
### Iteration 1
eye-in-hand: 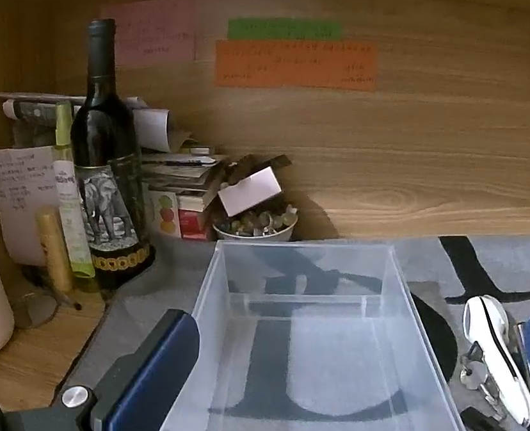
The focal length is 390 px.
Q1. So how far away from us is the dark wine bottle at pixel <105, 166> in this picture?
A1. ~0.35 meters

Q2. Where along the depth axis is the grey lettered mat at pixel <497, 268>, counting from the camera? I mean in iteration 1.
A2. ~0.42 meters

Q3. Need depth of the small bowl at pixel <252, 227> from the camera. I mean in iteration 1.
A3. ~0.46 meters


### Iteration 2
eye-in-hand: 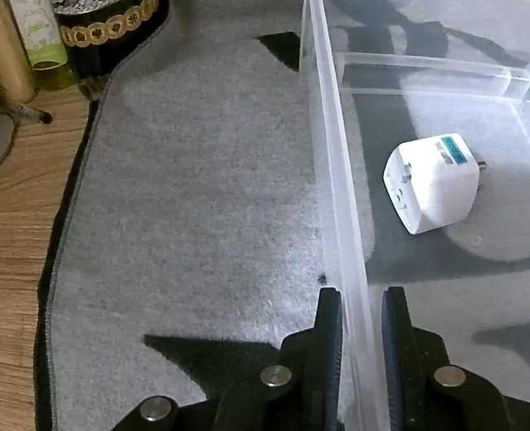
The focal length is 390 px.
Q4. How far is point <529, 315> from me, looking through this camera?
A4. ~0.15 meters

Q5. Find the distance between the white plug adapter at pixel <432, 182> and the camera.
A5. ~0.14 meters


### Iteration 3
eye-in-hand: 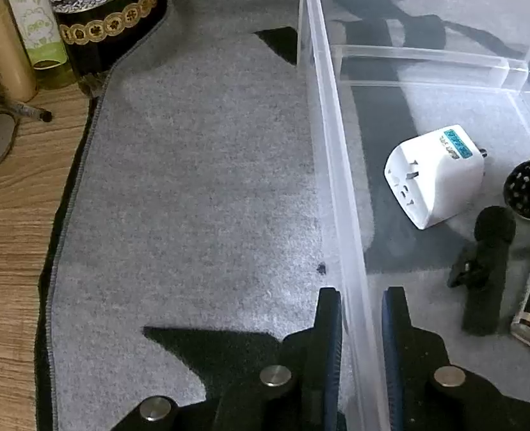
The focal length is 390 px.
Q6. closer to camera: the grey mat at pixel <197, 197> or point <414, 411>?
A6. point <414, 411>

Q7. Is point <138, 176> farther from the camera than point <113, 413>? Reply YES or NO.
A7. YES

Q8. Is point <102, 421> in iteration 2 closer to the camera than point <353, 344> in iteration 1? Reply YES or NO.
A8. YES

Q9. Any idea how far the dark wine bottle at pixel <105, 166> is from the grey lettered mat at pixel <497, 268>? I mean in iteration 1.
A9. ~0.46 meters

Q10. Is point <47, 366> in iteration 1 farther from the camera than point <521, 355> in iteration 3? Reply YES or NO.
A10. YES

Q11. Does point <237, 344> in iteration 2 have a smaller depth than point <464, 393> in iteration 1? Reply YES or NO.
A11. YES

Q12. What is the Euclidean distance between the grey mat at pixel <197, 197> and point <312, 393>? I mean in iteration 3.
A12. ~0.13 meters

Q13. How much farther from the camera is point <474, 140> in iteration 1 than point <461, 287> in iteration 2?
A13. 0.32 meters

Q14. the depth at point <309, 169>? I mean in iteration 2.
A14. ~0.20 meters

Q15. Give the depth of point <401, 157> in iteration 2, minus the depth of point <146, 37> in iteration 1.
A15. -0.33 meters

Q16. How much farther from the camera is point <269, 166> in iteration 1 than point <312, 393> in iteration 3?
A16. 0.41 meters

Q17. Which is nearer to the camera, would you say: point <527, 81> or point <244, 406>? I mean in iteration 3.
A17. point <244, 406>

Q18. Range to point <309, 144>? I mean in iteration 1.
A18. ~0.52 meters

